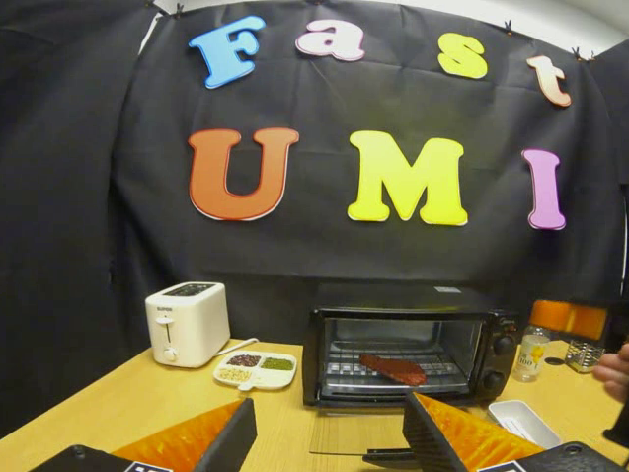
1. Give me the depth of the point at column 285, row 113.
About 0.852 meters
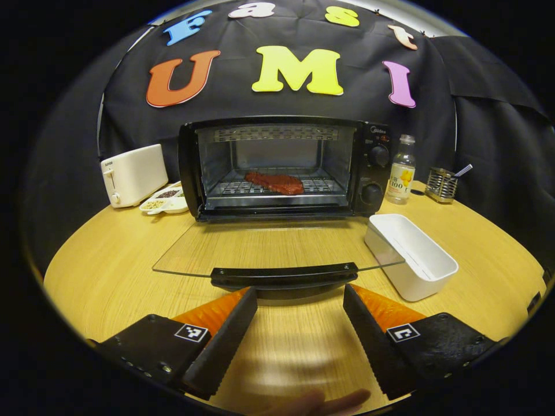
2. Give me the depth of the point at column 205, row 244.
About 0.270 meters
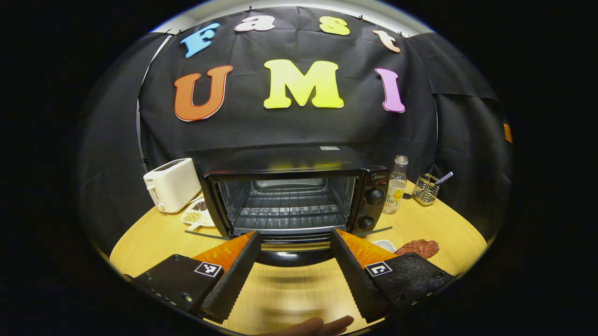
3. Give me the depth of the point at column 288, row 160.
About 0.276 meters
